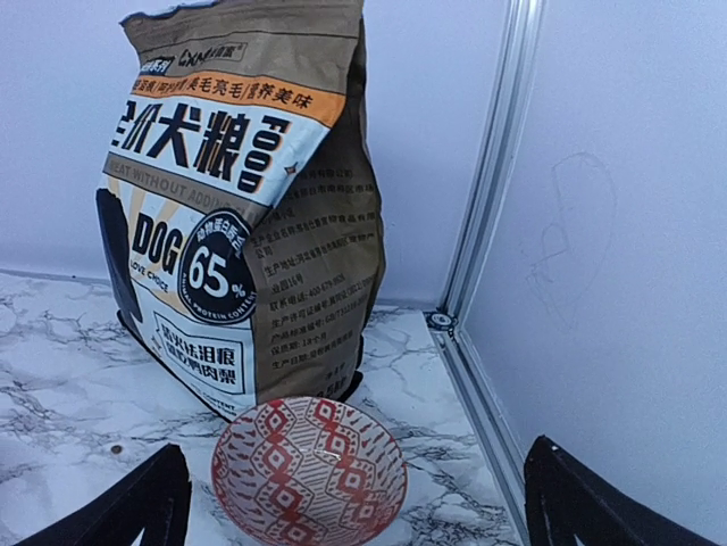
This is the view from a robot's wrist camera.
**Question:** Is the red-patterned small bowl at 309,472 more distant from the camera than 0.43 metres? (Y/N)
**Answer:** N

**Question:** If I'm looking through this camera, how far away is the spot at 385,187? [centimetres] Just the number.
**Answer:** 46.5

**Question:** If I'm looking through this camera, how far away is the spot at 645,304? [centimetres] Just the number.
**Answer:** 22.9

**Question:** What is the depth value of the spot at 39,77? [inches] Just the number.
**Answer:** 13.3

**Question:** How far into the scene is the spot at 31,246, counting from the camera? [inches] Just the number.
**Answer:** 17.0

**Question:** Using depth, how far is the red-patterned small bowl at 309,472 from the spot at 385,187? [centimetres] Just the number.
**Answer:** 33.1

